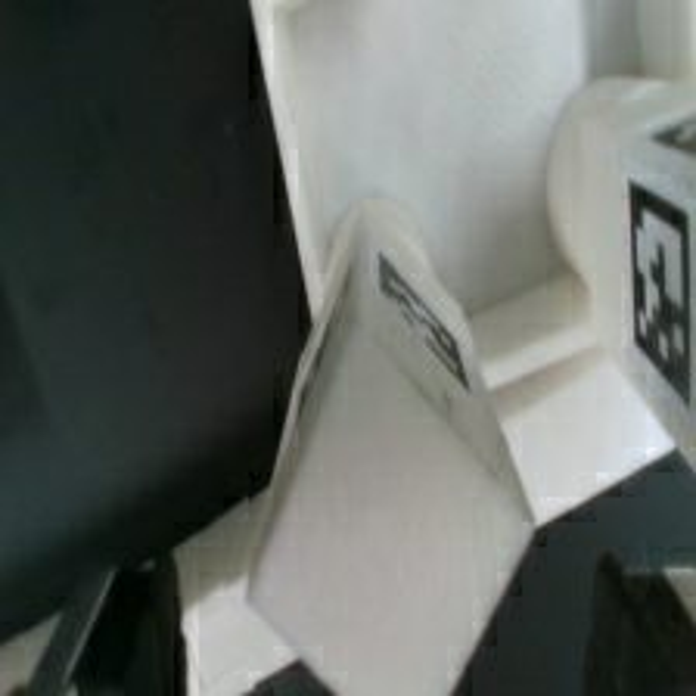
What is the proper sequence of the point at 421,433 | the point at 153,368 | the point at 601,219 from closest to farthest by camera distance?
the point at 421,433
the point at 601,219
the point at 153,368

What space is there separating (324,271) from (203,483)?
2.60 inches

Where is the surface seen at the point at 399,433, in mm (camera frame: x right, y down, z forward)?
(6, 7, 69)

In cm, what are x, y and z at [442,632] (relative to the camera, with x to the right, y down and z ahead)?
(1.3, 2.5, 7.4)

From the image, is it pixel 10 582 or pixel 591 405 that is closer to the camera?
pixel 591 405

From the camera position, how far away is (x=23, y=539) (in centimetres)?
17.7

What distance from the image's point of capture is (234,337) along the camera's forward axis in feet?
0.53

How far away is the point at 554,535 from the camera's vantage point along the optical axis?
0.559 ft

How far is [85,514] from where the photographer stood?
6.85 inches

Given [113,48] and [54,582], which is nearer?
[113,48]

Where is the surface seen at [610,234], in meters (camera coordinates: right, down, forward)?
(0.060, -0.014, 0.116)

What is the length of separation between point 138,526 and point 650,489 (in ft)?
0.58

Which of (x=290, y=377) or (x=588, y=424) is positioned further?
(x=290, y=377)

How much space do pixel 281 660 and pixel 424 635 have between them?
3.27 inches

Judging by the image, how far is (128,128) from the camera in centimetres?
15.0

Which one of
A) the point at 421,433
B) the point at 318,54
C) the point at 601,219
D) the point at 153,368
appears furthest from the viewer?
the point at 153,368

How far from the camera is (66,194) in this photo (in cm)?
15.4

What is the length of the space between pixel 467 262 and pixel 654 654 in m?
0.09

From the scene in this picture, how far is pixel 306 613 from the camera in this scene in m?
0.07

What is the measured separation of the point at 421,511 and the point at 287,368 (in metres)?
0.10

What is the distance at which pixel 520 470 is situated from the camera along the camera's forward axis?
5.23 inches

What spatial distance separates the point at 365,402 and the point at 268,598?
0.074 ft

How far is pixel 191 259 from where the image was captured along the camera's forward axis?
15.7 centimetres
